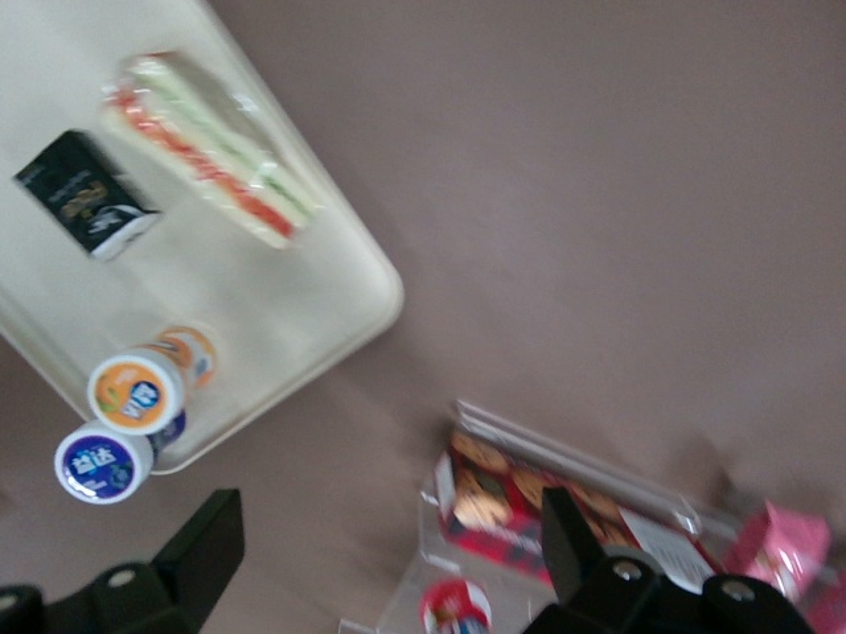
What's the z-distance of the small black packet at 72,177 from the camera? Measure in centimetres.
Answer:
Somewhere near 34.1 cm.
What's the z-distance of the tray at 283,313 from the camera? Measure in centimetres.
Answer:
Somewhere near 39.7 cm.
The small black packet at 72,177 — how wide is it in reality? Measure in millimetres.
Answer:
Looks like 53 mm.
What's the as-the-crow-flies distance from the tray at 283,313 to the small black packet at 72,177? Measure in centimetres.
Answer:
roughly 16.7 cm
